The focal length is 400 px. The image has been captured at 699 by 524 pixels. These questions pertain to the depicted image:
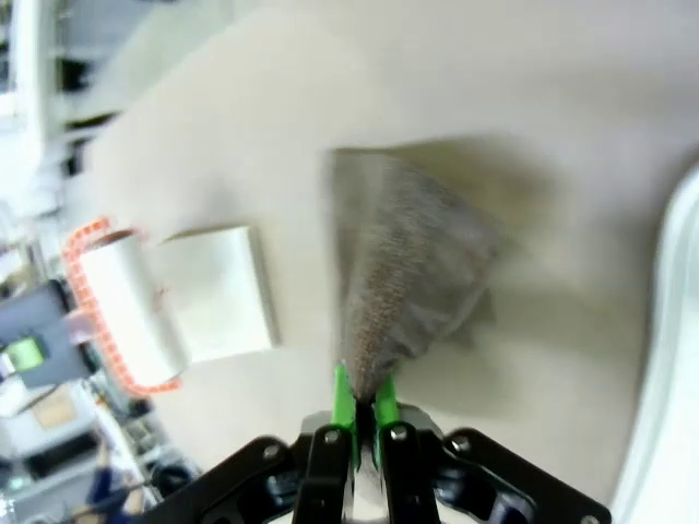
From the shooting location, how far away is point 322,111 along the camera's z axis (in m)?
0.236

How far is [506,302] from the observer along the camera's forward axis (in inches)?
7.74

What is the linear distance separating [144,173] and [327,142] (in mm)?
292

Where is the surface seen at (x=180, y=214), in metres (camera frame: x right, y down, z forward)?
(-0.174, -0.058, 0.388)

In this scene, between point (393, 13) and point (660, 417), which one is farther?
point (393, 13)

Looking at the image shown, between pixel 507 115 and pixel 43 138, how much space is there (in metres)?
1.368

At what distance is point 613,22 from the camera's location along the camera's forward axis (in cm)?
12.1

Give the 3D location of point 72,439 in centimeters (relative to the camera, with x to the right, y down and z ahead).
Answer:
(-369.7, 225.8, 410.4)

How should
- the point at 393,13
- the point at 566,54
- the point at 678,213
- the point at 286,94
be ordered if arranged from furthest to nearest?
the point at 286,94 > the point at 393,13 > the point at 566,54 > the point at 678,213

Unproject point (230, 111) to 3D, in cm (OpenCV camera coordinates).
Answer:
(-9.3, -12.6, 29.1)

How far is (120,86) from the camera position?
7.093 feet

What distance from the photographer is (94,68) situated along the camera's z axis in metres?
2.325

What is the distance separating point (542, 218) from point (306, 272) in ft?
0.561

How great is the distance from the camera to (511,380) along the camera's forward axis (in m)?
0.207

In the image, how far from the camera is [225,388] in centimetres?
44.4

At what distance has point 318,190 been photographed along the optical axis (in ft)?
0.848

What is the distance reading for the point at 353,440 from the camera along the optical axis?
0.350 ft

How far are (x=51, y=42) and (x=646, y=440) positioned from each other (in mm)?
1712

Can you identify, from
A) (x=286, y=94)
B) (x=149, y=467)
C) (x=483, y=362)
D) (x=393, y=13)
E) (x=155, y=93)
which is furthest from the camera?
(x=149, y=467)

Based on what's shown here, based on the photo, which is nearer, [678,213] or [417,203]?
[678,213]

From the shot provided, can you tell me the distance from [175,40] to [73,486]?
4.918m

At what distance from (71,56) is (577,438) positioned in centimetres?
391.1

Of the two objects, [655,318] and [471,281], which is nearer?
[655,318]
